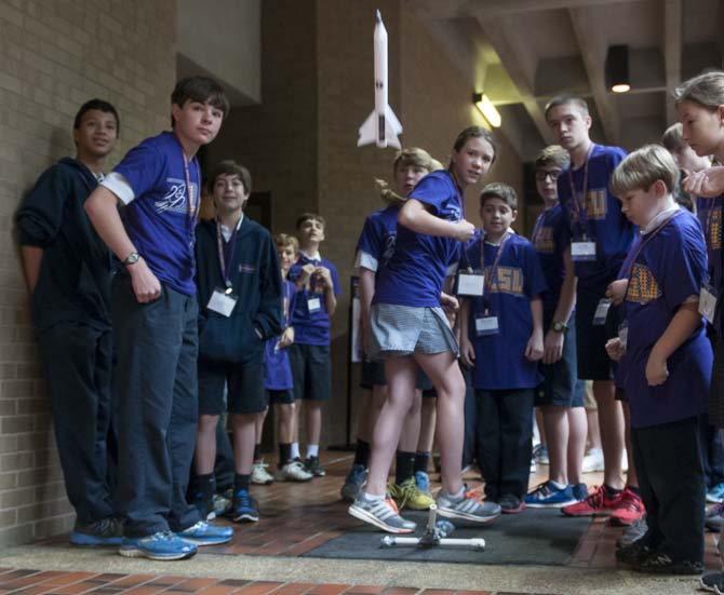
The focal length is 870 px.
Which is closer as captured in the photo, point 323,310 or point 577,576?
point 577,576

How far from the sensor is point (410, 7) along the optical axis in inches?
340

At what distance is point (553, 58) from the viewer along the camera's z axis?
36.2ft

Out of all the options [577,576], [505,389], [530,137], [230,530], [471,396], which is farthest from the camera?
[530,137]

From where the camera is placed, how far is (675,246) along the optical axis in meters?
2.76

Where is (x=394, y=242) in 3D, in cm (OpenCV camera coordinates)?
(14, -24, 375)

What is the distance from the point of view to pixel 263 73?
830cm

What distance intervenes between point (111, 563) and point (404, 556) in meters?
1.04

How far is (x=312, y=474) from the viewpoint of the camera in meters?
5.73

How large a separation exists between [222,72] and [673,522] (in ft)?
19.6

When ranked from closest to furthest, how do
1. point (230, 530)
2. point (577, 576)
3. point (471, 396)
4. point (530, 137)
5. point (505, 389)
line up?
point (577, 576) → point (230, 530) → point (505, 389) → point (471, 396) → point (530, 137)

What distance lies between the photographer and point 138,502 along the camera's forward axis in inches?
124

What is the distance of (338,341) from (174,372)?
4.81m

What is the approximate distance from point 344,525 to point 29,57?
7.99 feet

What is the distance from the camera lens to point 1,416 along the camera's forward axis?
3.51 m

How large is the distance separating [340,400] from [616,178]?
17.5ft

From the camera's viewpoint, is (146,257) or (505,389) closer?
(146,257)

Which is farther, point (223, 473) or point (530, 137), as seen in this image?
point (530, 137)

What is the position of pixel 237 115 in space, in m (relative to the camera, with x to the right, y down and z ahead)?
(-1.21, -1.77, 8.42)

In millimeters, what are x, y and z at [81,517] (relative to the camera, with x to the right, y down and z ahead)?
(-1141, 897, 3541)

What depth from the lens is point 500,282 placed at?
4258 millimetres

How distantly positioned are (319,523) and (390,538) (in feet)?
2.37

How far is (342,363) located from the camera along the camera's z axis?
317 inches
